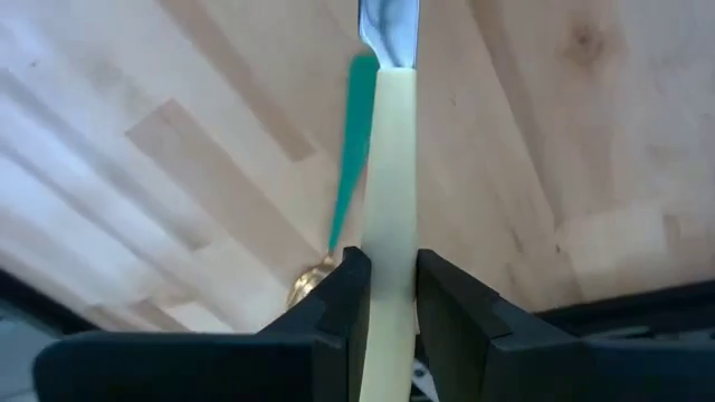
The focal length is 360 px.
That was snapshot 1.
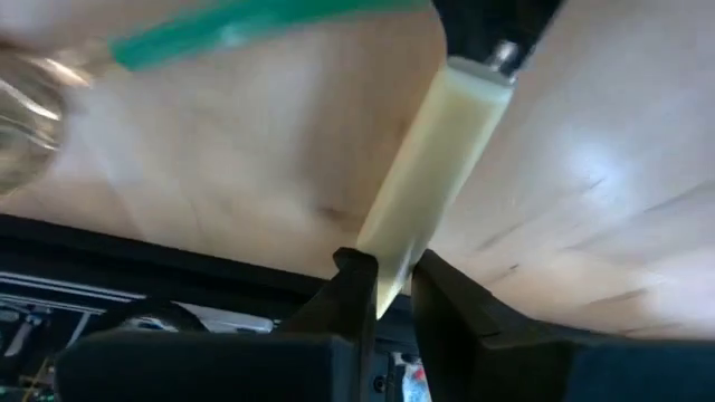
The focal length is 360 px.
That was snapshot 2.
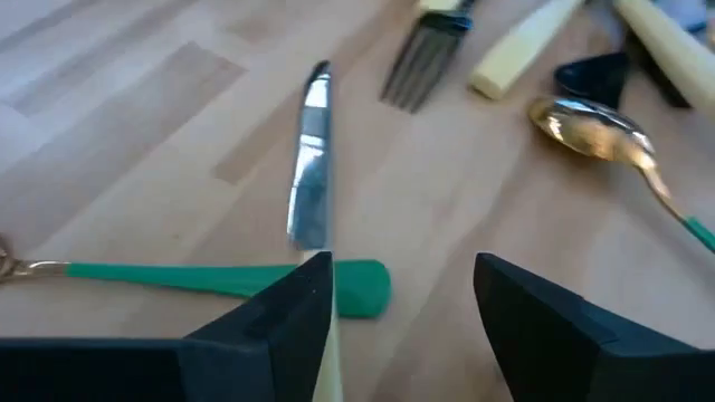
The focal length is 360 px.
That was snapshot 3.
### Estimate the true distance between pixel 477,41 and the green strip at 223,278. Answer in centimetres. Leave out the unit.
18.4

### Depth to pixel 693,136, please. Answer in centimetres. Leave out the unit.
17.4

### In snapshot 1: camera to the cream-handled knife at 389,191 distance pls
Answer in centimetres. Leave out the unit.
11.0

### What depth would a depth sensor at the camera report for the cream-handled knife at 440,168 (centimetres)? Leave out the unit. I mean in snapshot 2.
7.7

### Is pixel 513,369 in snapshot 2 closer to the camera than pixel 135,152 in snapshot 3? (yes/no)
yes

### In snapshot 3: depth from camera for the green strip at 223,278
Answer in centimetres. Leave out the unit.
14.3

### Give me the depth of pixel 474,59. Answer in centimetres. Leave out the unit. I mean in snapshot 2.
6.2

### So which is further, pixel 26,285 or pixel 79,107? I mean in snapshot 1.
pixel 26,285

